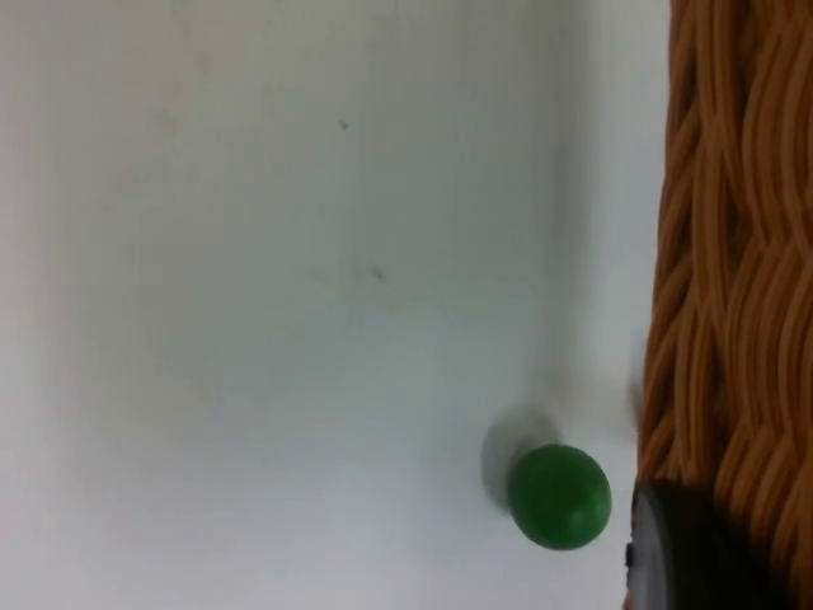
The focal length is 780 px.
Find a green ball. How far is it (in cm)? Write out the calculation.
Pixel: (560, 496)
Edges: (514, 519), (604, 474)
Size in the image = √((604 − 514)² + (519 − 474)²) = 101 px
True size ≈ 4.2 cm
Distance = focal length × true size ÷ size in the image = 780 × 4.2 ÷ 101 = 32.4 cm
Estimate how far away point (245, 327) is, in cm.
28.8
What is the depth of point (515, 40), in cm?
32.3
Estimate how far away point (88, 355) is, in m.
0.265
